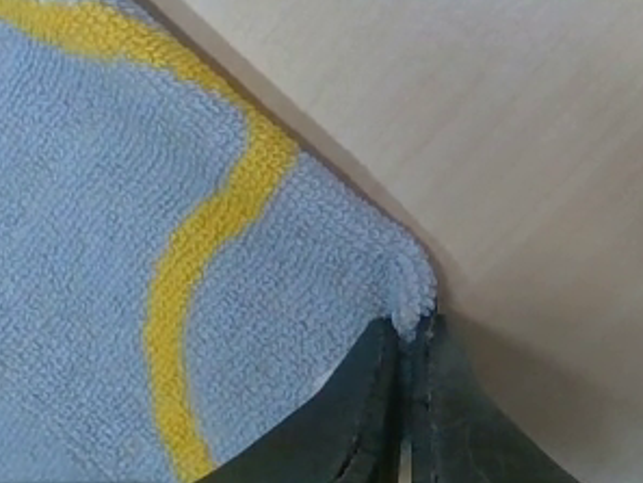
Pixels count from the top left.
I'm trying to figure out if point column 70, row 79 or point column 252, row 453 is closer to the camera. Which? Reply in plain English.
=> Point column 252, row 453 is closer.
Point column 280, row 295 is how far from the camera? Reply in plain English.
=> The depth is 0.151 m.
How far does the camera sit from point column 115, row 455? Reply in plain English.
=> I'd estimate 0.169 m.
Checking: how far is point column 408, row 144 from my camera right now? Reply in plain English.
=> Close to 0.137 m.
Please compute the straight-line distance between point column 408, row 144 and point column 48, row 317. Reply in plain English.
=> About 0.076 m apart.
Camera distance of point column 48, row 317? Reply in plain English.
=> I'd say 0.167 m.
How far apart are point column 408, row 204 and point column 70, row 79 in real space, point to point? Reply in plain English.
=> It's about 0.063 m.
